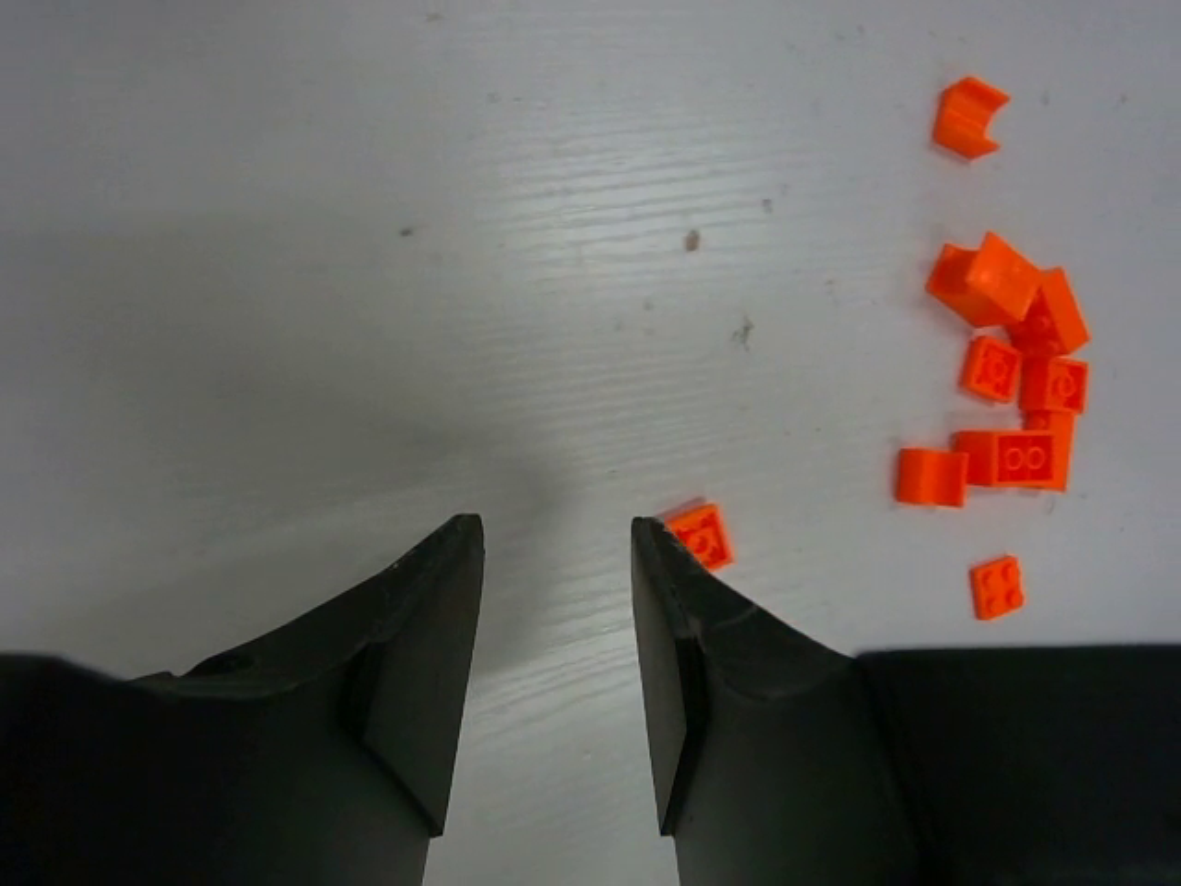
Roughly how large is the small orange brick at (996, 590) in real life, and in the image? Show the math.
True size ≈ 1.6 cm
Opposite edges: (992, 562), (1001, 615)
Size in the image = √((1001 − 992)² + (615 − 562)²) = 54 px
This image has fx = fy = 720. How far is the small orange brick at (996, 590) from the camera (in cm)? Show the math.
Depth = focal length × true size ÷ size in the image = 720 × 1.6 ÷ 54 = 21.3 cm
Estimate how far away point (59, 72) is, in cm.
13.9
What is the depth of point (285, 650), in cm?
8.0
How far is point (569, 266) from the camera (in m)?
0.17
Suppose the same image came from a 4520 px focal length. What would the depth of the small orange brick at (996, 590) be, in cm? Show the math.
Depth = focal length × true size ÷ size in the image = 4520 × 1.6 ÷ 54 = 133.9 cm
